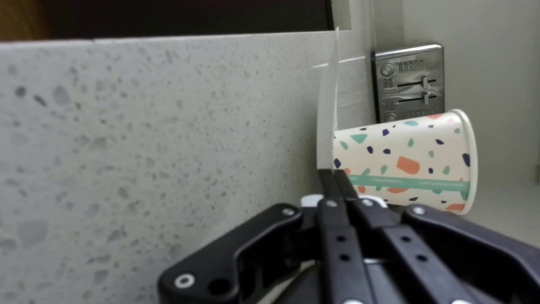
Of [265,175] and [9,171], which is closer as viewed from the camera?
[9,171]

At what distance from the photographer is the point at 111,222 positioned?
3.49 inches

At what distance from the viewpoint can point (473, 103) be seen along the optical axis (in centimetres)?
110.7

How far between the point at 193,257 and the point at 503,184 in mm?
1390

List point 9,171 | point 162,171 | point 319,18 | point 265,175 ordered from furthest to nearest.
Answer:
1. point 319,18
2. point 265,175
3. point 162,171
4. point 9,171

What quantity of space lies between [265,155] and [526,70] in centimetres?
122.1

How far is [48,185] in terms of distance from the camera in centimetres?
7.4

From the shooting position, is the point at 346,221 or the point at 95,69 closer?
the point at 95,69

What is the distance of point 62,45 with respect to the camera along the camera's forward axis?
0.259 ft

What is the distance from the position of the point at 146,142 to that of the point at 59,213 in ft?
0.11

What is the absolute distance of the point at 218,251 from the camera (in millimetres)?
97

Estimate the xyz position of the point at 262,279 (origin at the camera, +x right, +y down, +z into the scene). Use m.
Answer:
(-0.003, 0.046, 0.112)

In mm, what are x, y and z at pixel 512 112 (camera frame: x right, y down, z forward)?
(837, -142, 1077)

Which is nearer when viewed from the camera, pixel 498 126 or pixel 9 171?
pixel 9 171

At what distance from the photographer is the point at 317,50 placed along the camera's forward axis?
1.085ft

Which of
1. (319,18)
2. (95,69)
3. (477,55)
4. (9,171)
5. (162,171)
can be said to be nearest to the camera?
(9,171)

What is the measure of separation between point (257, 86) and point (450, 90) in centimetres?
115.6

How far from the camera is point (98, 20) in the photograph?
31.22 inches

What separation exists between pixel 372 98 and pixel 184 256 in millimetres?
862

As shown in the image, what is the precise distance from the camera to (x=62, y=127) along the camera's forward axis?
7.8 centimetres

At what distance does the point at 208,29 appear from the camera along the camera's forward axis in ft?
2.29

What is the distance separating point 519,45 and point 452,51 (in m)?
0.19

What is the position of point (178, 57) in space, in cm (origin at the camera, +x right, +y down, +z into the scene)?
(-3.6, -3.7, 12.0)
